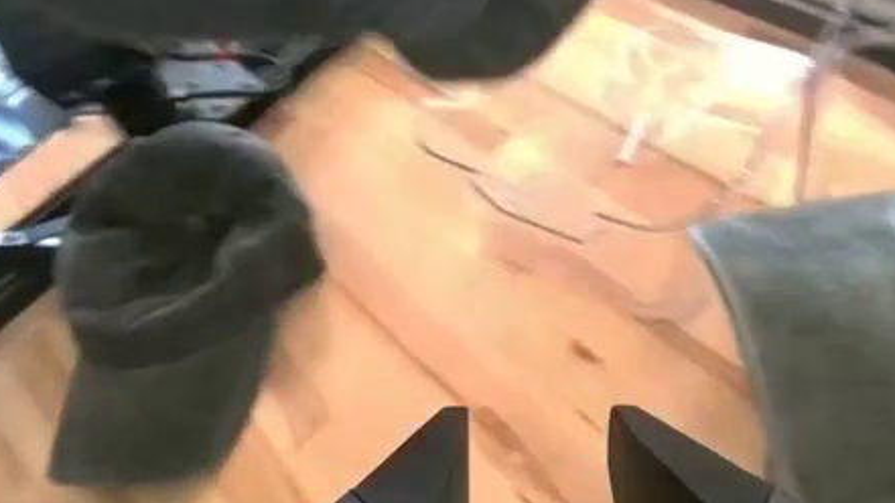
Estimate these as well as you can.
is the dark hat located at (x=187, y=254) narrow enough for a gripper opening of 6 cm?
Answer:
Nope
which way must the dark hat travel sideways to end up centred in the photo?
Answer:
Right
